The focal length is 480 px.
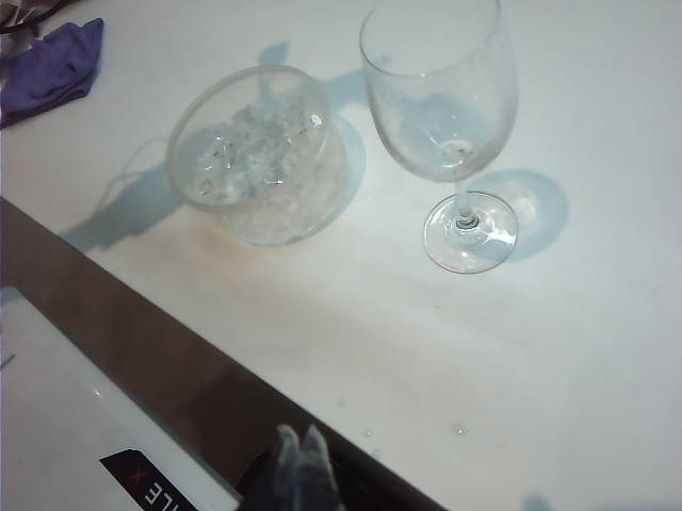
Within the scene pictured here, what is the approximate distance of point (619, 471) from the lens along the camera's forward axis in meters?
0.289

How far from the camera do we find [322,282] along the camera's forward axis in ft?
1.349

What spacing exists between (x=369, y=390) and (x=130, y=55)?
57.1 cm

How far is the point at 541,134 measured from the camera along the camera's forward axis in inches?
16.01

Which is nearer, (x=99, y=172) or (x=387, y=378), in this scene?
(x=387, y=378)

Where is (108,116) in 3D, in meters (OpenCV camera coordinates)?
(-0.302, -0.174, 0.616)

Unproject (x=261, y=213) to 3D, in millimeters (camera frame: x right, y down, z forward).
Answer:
(-72, -34, 405)

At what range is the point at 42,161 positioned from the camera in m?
0.619

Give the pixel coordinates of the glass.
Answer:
(442,118)

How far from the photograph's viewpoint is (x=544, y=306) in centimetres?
34.5

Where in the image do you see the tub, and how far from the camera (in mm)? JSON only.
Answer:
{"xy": [261, 154], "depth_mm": 451}

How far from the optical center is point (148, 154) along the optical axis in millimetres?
559

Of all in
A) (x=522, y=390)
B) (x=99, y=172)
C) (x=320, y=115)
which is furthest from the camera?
(x=99, y=172)

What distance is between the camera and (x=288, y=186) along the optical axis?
0.384 m

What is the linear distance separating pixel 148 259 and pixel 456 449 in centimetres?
34.1

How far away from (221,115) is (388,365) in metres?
0.276

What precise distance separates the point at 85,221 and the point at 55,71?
27.5 cm

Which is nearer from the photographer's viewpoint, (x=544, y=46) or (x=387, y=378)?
(x=387, y=378)

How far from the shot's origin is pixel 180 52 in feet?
2.063
